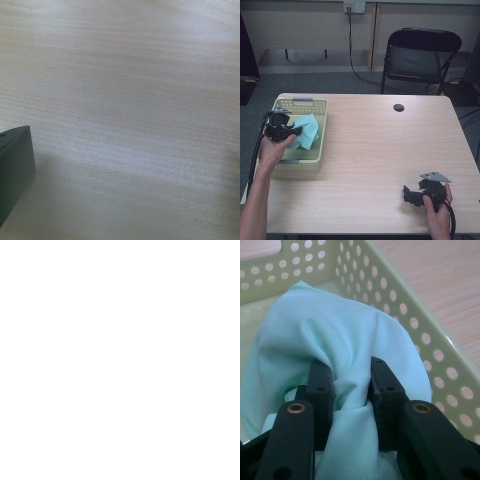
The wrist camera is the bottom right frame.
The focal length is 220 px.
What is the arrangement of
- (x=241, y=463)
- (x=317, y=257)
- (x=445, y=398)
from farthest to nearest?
1. (x=317, y=257)
2. (x=445, y=398)
3. (x=241, y=463)

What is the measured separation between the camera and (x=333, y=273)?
0.850 feet

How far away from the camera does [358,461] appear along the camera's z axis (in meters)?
0.074

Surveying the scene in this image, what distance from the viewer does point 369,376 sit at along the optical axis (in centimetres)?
9.2

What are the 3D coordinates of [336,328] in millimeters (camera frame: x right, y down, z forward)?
(-12, -15, 106)

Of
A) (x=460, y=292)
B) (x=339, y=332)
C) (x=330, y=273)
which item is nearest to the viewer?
(x=339, y=332)

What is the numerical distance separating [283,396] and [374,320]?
0.221 ft

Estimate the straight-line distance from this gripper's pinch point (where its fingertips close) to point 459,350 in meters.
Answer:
0.081

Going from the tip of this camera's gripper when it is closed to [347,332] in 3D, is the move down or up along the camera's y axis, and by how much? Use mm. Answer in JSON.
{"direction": "up", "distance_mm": 21}

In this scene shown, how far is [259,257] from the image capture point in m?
0.202

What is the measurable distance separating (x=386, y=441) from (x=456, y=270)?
314mm

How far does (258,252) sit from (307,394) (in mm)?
282

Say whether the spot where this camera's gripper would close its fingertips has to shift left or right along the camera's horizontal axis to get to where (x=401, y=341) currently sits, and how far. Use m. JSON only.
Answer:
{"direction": "right", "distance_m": 0.034}

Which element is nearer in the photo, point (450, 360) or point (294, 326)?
point (294, 326)

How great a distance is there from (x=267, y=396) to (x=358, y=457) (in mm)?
59

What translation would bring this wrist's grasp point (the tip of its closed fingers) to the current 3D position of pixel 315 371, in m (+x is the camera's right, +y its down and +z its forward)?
(-0.010, -0.003, -0.025)

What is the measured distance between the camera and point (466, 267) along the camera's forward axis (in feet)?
1.094

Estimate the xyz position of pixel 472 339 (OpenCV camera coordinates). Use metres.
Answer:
(0.127, -0.023, 0.270)

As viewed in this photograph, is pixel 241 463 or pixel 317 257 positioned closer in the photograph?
pixel 241 463

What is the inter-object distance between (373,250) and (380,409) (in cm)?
15.3

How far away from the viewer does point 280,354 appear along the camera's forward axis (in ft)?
0.323

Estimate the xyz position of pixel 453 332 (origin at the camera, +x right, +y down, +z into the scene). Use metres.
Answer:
(0.106, -0.032, 0.270)

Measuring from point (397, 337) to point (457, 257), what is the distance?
26.8cm

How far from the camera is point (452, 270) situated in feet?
1.064

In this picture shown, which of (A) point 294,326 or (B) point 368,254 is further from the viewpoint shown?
(B) point 368,254

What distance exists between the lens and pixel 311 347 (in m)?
0.093

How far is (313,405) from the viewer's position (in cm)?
7.6
